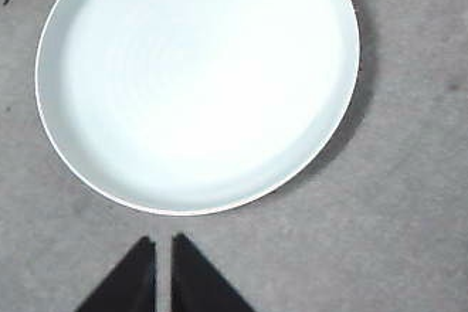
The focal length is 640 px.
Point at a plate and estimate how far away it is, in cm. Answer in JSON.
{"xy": [197, 61], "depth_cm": 37.3}
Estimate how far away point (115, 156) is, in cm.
36.4
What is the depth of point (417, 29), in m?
0.35
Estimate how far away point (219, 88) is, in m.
0.36
